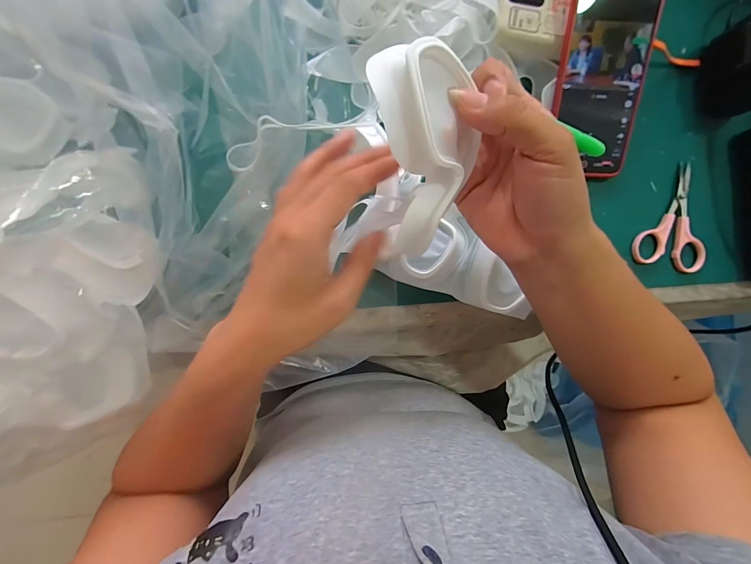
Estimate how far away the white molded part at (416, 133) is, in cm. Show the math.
Edges: (400, 44), (419, 255)
Real size parallel to the image plane ≈ 11.8 cm
Size in pixels = √((419 − 400)² + (255 − 44)²) = 212 px
Focal length ≈ 320 px
Distance from the camera = focal length × real size ÷ size in pixels = 320 × 11.8 ÷ 212 = 17.8 cm
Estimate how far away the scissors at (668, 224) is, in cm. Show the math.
Edges: (683, 162), (683, 273)
Real size parallel to the image plane ≈ 11.2 cm
Size in pixels = 273 − 162 = 111 px
Distance from the camera = focal length × real size ÷ size in pixels = 320 × 11.2 ÷ 111 = 32.3 cm
